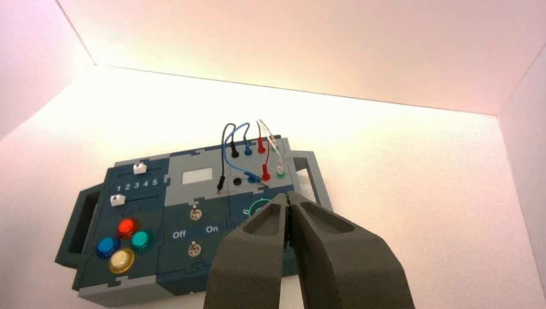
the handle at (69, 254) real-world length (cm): 13
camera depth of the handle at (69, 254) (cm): 38
